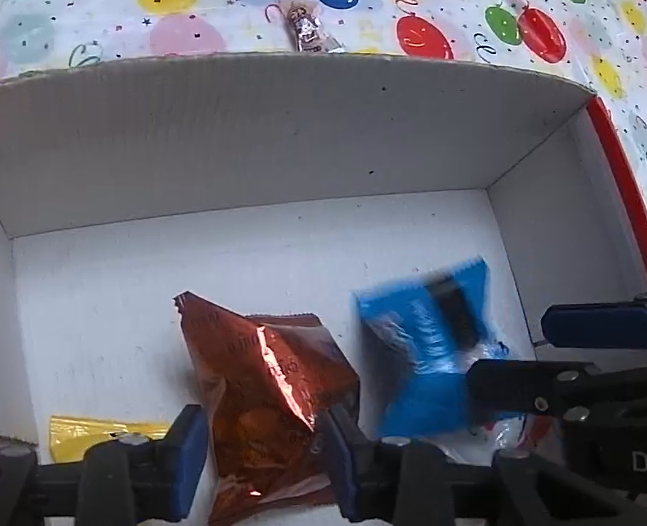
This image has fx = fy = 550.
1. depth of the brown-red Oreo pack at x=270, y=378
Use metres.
0.194 metres
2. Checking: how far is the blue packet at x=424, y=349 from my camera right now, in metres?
0.225 metres
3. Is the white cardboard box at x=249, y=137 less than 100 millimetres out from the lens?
no
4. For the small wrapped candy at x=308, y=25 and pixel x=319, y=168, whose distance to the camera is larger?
the small wrapped candy at x=308, y=25
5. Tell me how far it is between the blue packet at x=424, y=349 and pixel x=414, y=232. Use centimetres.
9.3 centimetres
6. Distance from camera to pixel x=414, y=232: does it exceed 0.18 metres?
yes
